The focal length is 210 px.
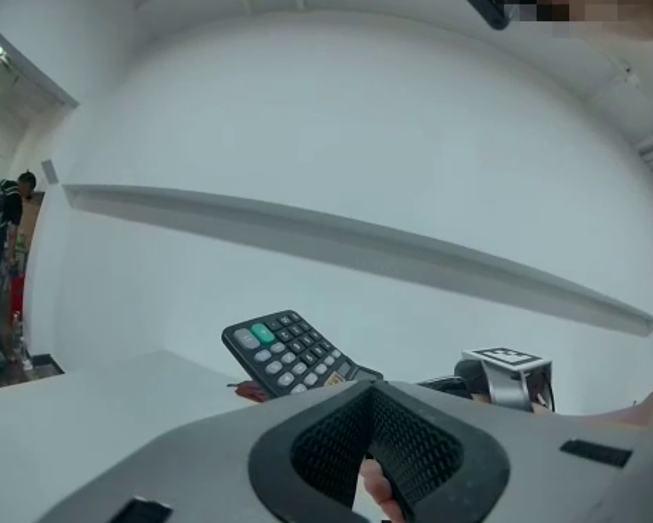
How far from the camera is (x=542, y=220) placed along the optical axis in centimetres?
55.5

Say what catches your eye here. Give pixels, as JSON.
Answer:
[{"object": "calculator", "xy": [287, 350]}]

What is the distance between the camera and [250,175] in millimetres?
768

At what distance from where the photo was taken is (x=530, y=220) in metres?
0.568

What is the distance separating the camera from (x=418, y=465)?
5.7 cm

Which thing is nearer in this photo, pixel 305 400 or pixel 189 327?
pixel 305 400

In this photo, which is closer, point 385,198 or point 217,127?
point 385,198

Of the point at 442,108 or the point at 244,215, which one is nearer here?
the point at 442,108

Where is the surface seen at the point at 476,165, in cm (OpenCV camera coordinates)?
(50.7, -35.0, 60.9)

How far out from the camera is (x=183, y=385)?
0.680 meters

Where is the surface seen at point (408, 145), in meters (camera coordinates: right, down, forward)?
(0.266, -0.404, 0.658)

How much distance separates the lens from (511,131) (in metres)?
0.569

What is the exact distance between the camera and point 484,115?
0.591 m

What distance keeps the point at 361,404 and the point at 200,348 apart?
3.337ft

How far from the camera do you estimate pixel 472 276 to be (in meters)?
0.712

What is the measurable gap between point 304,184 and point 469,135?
0.613 m

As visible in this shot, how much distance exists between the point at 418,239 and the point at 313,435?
705 millimetres

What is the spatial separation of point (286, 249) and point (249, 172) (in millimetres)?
319
